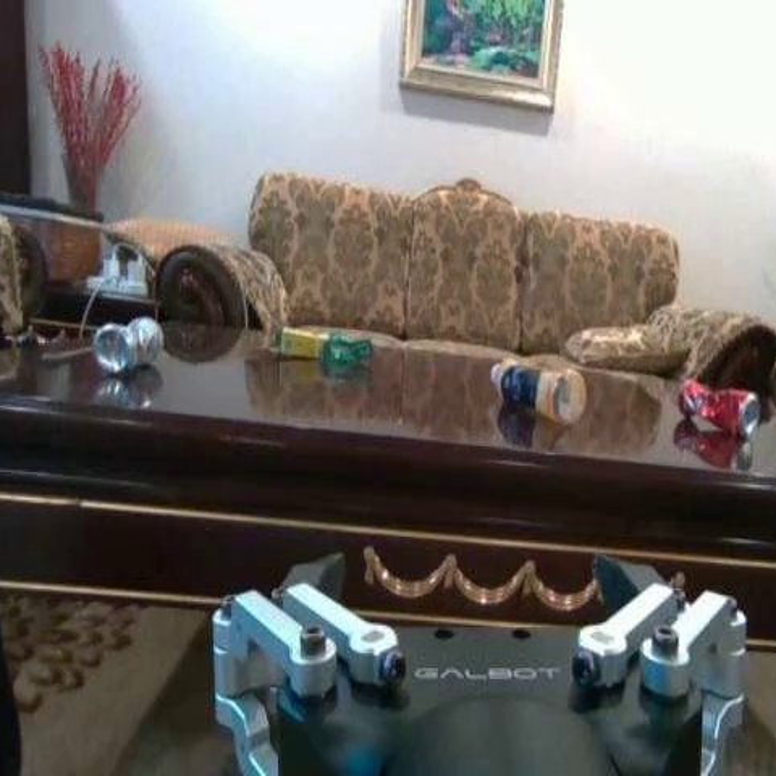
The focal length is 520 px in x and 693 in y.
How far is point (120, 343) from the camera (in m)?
0.77
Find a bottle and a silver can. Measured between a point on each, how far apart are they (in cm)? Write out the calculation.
Bottle: at (547, 392), depth ≈ 83.0 cm
Silver can: at (123, 348), depth ≈ 77.5 cm
Difference across the image ≈ 64.3 cm
Depth difference = 83.0 - 77.5 = 5.5 cm
Straight-line distance = √(difference across the image² + depth difference²) = √(64.3² + 5.5²) = 64.5 cm
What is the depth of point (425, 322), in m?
2.44
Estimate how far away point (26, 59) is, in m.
2.53
